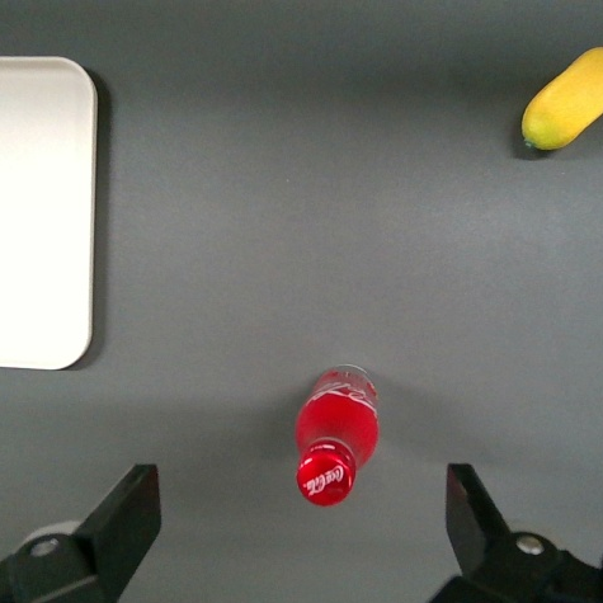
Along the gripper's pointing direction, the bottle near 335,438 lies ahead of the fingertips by 3.3in.
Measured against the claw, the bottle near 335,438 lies right.
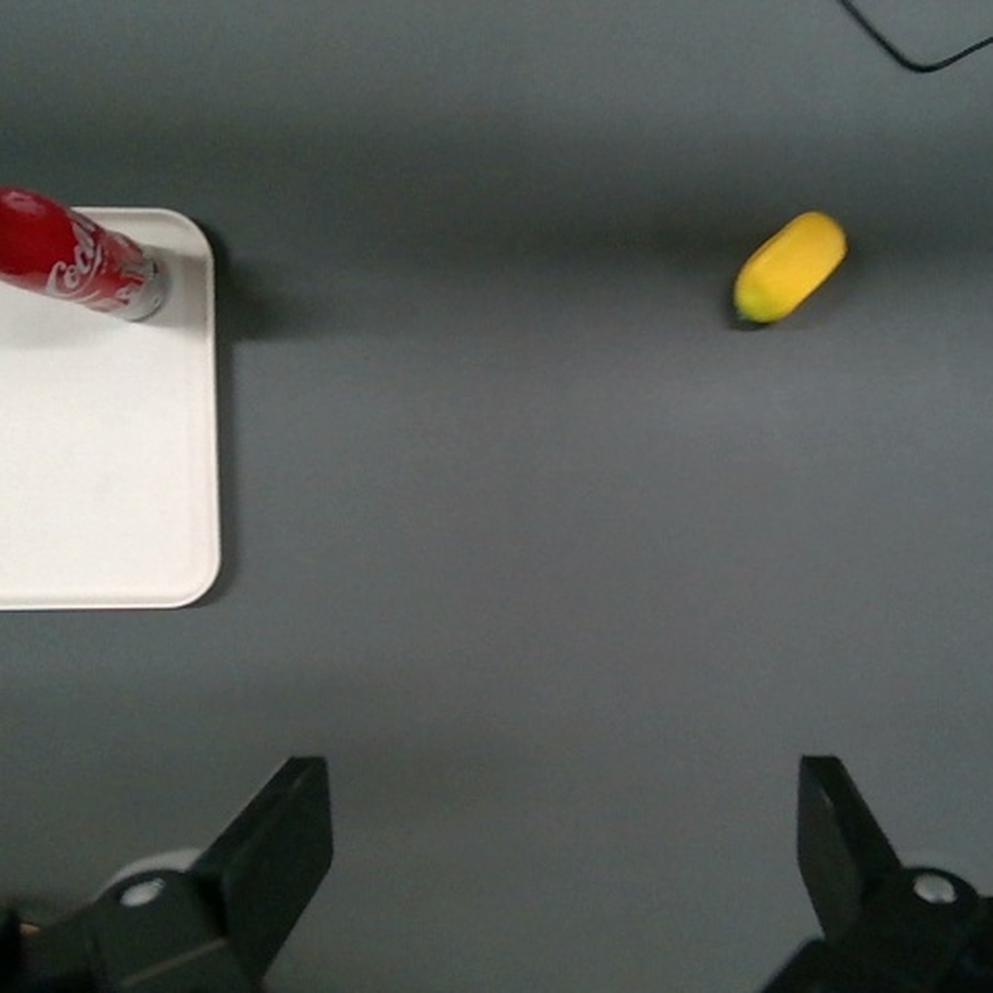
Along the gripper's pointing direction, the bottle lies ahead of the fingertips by 11.2in.
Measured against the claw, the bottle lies left.
